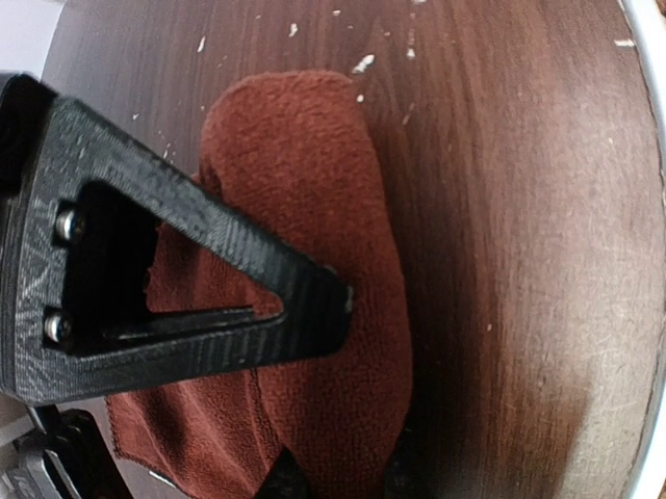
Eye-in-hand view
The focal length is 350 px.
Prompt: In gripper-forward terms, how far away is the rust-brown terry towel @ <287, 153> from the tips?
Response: 1.6 centimetres.

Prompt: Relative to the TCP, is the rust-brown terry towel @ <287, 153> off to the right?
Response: No.

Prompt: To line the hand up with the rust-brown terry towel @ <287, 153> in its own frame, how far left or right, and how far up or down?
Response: Left: 1.3 centimetres and up: 7.7 centimetres.

